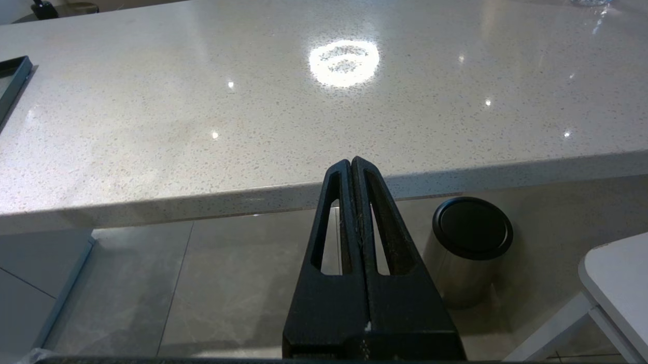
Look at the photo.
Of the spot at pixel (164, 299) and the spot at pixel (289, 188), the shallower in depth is the spot at pixel (289, 188).
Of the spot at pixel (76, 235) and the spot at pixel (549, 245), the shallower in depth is the spot at pixel (549, 245).
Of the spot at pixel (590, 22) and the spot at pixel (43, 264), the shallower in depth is the spot at pixel (590, 22).
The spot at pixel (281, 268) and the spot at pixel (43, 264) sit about 0.756 m from each other.
